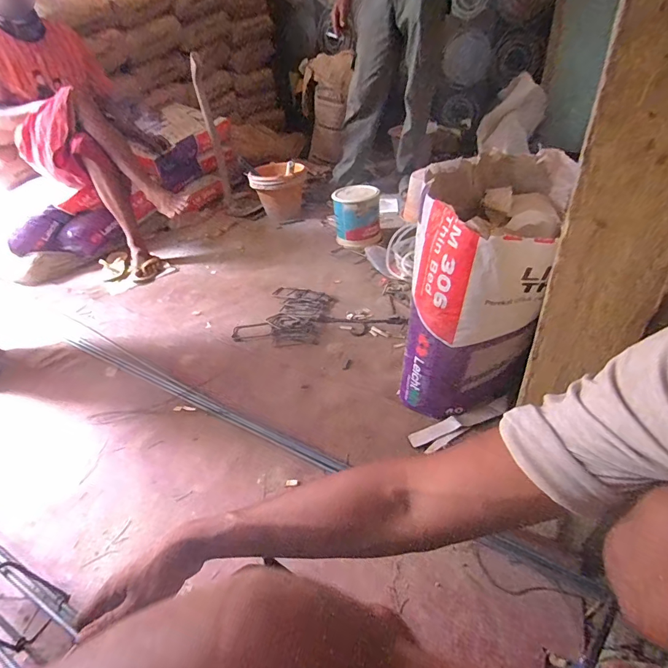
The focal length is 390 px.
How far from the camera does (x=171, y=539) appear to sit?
1.334 feet

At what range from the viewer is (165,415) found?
0.927 metres

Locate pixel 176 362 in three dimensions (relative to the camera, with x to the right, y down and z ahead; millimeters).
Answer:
(-434, 79, 1074)

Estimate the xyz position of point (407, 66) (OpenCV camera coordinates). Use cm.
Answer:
(35.1, -127.2, 185.0)

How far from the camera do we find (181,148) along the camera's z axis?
1.944 meters

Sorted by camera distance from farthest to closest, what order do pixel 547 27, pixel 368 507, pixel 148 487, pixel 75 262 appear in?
1. pixel 547 27
2. pixel 75 262
3. pixel 148 487
4. pixel 368 507

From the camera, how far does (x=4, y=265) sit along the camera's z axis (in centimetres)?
172.0

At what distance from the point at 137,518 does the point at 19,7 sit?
84.41 inches

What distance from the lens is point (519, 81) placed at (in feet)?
6.784

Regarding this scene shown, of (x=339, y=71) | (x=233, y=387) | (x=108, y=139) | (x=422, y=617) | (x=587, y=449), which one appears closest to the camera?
(x=587, y=449)

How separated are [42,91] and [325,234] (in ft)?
4.219

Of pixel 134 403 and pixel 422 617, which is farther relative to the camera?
pixel 134 403

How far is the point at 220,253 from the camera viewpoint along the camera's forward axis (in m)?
1.686

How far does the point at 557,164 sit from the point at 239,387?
0.808 m

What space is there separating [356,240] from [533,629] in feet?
4.263

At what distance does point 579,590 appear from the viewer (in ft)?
1.806

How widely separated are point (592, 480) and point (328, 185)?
2.081 meters

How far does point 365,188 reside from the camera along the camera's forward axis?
1.535 meters

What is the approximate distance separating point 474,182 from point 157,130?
5.808 feet

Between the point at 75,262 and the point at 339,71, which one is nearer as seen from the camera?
the point at 75,262

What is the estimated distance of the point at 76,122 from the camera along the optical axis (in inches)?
53.93

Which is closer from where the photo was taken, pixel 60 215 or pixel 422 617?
pixel 422 617

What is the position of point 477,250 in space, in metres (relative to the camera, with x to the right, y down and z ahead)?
(0.198, -0.115, 0.537)
